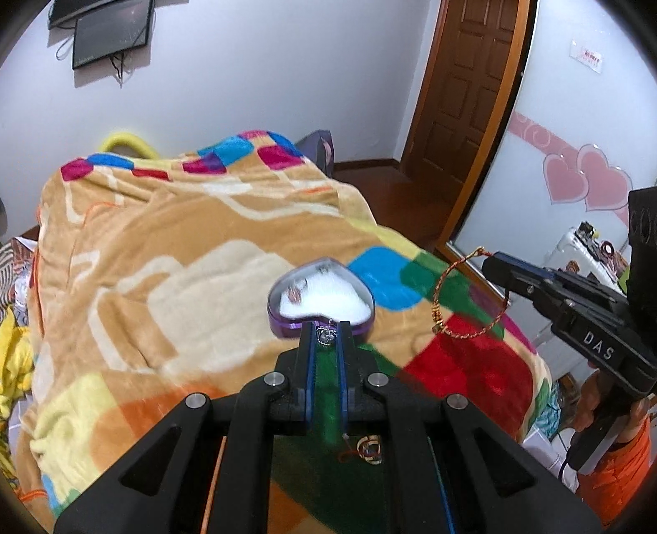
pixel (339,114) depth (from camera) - 1526 mm
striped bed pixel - striped bed not visible
